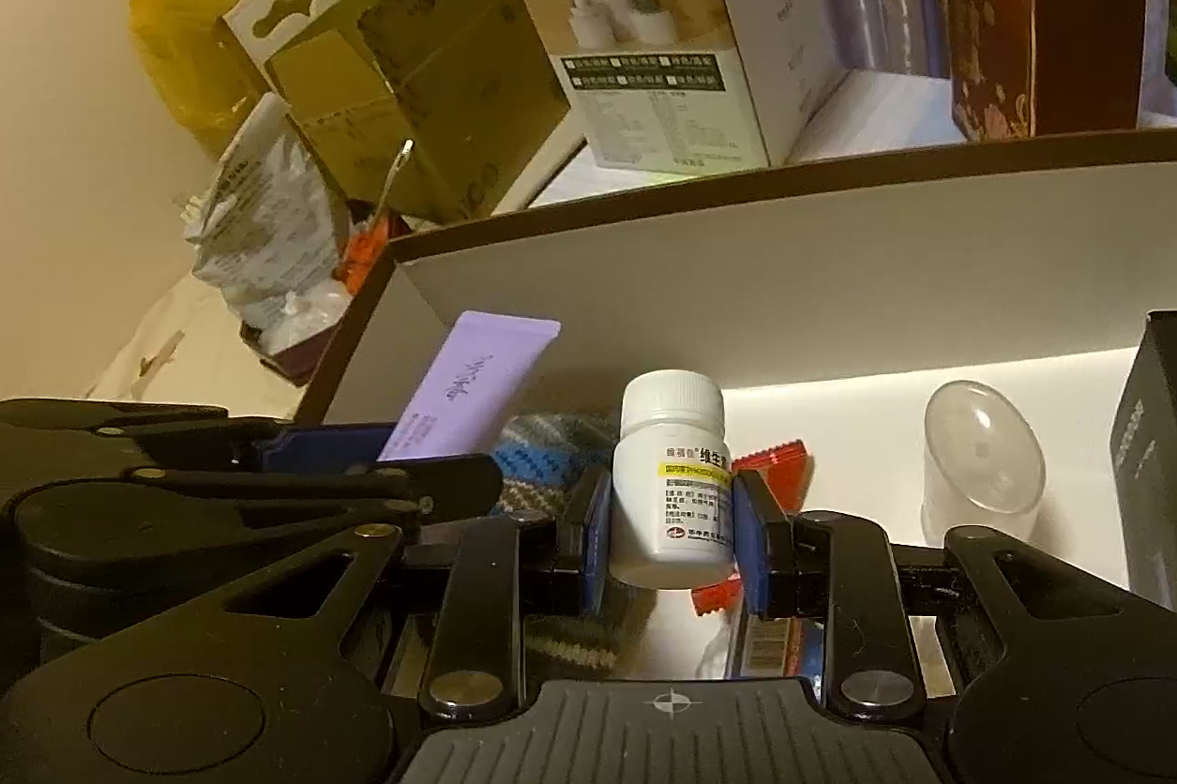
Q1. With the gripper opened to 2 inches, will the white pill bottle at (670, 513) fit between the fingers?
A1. yes

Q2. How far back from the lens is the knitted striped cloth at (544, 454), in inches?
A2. 11.5 inches

